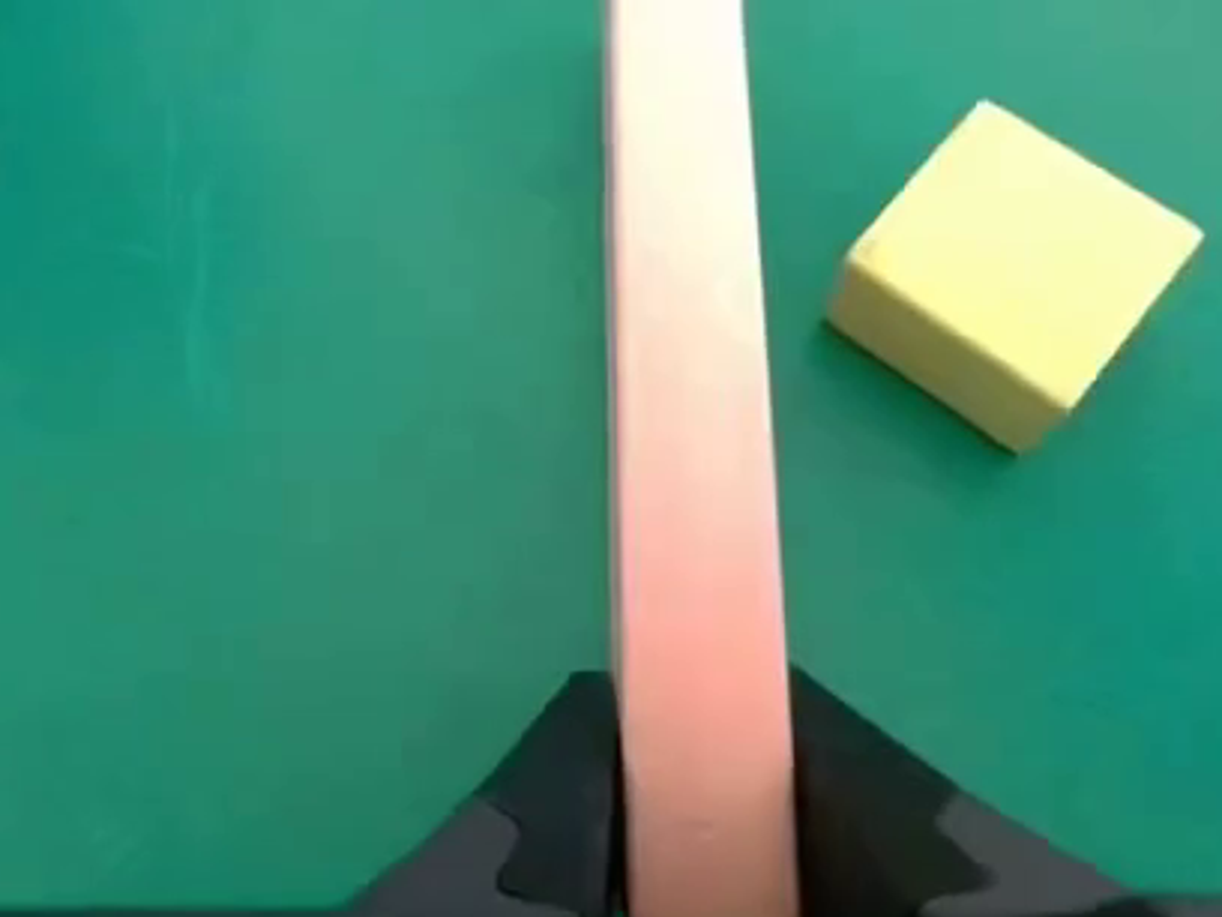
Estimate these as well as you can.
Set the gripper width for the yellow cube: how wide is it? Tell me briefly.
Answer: It's about 2.9 centimeters across.
